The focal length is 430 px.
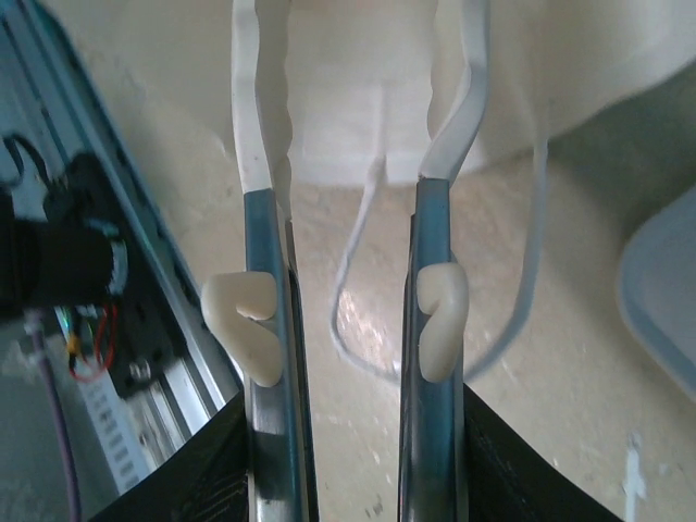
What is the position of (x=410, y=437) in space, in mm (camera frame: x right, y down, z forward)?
(11, 31, 72)

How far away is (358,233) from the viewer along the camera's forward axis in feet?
0.769

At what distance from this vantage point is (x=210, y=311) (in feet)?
0.244

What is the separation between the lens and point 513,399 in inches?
7.71

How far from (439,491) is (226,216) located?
0.793ft

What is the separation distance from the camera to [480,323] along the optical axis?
0.205 metres

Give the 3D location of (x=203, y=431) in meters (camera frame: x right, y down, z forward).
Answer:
(-0.024, 0.029, 0.070)

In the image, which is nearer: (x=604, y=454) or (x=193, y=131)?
(x=604, y=454)

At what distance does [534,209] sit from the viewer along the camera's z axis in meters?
0.196

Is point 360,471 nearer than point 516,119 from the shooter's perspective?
No

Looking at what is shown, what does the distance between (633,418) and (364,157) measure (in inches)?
6.83

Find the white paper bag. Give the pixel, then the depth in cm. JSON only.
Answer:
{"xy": [338, 121], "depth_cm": 23.5}

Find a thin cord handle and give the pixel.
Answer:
(535, 250)

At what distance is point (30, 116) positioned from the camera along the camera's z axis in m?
0.400

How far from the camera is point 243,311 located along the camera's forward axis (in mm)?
78

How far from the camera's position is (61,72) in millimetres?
381

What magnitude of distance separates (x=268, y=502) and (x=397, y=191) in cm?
17.9

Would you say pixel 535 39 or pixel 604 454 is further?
pixel 535 39

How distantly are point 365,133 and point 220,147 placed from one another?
0.368ft
